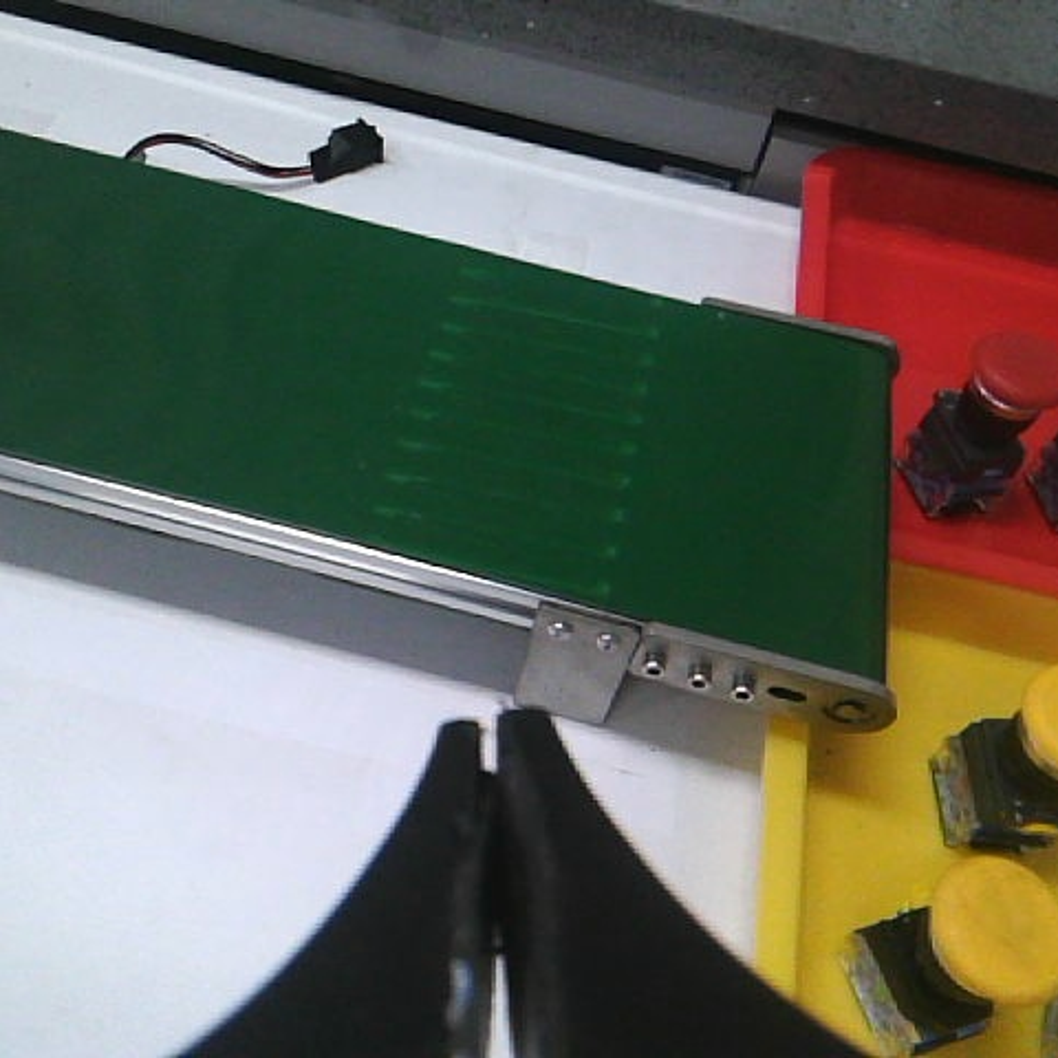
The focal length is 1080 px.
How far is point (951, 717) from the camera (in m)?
0.408
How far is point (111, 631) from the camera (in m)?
0.399
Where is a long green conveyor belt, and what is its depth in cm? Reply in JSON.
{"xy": [519, 435], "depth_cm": 38.1}
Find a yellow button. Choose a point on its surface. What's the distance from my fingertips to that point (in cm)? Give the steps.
Where the fingertips would meet: at (504, 798), depth ~ 11.7 cm
Yellow button: at (1003, 935), depth ~ 28.9 cm
Forward = object depth - fingertip depth = 28.9 - 11.7 = 17.2 cm
Right of the fingertips ~ 13.4 cm
Down from the fingertips ~ 8.2 cm
Total distance = sqrt(forward**2 + right**2 + down**2) = sqrt(17.2**2 + 13.4**2 + 8.2**2) = 23.3 cm
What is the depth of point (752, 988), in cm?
6.7
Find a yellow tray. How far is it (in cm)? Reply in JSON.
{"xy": [856, 849], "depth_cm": 37.5}
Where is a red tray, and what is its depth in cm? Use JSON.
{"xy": [935, 254], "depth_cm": 56.1}
